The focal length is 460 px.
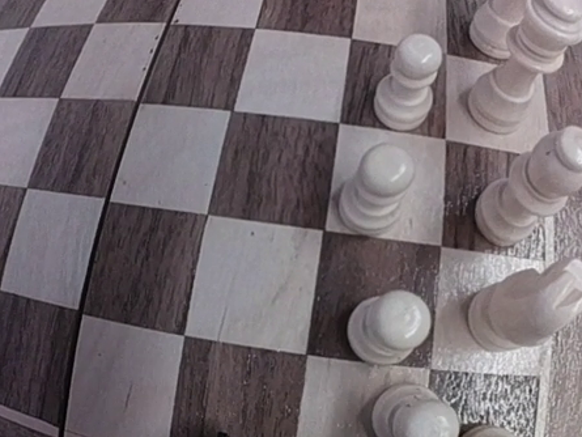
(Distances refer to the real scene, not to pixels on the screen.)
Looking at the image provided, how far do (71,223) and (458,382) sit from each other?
0.108m

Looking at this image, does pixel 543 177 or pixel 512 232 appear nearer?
pixel 543 177

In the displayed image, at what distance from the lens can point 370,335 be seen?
94 millimetres

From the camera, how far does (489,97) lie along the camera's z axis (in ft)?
0.370

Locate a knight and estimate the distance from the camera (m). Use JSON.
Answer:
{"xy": [529, 304], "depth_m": 0.075}

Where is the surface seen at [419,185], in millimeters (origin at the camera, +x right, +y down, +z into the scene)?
(33, -9, 117)

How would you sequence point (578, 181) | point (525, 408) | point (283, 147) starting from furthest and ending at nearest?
point (283, 147) → point (525, 408) → point (578, 181)

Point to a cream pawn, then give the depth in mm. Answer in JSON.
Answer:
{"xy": [413, 421], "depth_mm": 77}

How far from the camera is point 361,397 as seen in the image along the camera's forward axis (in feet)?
0.331

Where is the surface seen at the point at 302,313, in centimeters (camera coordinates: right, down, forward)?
(0.3, 2.2, 10.8)

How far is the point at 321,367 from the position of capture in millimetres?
104

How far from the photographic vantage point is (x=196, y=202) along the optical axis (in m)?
0.118

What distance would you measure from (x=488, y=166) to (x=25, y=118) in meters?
0.141

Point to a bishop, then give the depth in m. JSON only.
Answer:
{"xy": [535, 186], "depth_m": 0.085}

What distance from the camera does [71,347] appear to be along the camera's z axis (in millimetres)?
107

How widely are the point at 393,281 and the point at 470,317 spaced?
0.021 meters

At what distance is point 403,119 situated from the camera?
11.7 cm

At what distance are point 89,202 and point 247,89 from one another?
5.4 cm

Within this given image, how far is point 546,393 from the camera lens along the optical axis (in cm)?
9.8

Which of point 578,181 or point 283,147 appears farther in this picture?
point 283,147
